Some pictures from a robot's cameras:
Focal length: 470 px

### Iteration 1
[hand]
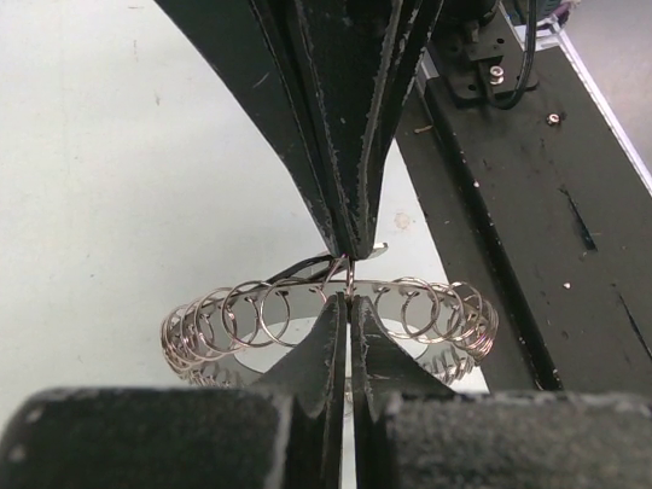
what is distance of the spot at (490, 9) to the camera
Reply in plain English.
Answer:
Its depth is about 0.363 m.

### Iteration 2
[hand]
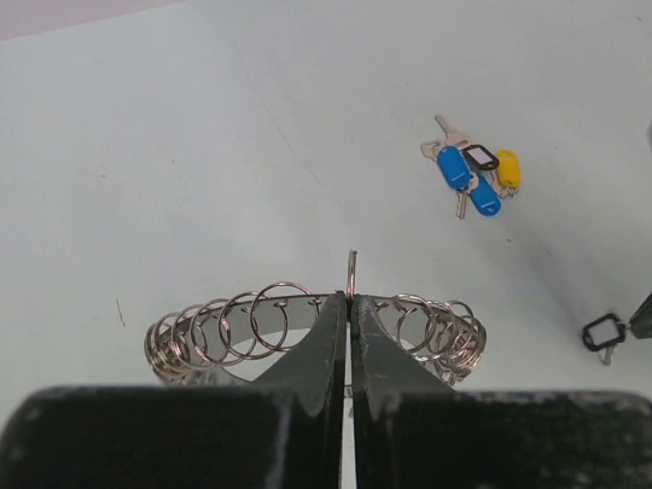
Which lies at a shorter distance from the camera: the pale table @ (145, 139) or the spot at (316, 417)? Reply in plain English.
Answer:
Going with the spot at (316, 417).
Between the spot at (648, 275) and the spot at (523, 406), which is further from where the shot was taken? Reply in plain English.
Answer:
That would be the spot at (648, 275).

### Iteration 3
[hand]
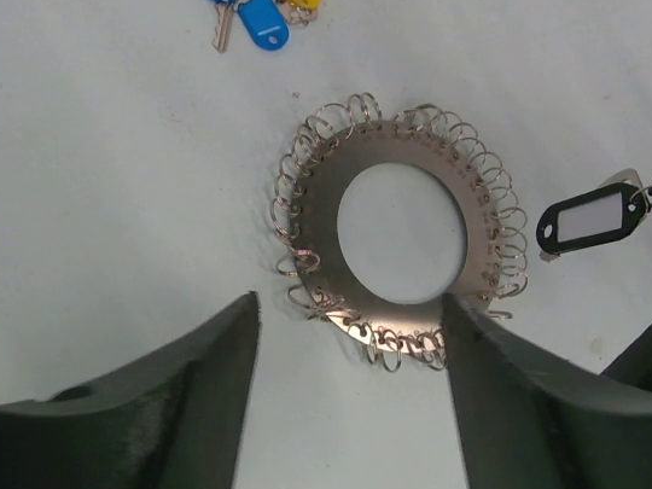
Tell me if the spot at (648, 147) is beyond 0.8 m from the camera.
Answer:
no
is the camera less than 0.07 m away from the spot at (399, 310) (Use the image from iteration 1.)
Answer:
no
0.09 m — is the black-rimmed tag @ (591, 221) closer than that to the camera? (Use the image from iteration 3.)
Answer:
no
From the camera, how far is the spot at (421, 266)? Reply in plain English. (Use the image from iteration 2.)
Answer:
Roughly 0.404 m.
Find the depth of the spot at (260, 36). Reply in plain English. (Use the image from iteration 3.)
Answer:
The depth is 0.274 m.
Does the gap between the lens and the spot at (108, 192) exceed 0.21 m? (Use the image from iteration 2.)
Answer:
yes
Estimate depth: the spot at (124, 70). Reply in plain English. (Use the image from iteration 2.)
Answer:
I'd estimate 0.528 m.
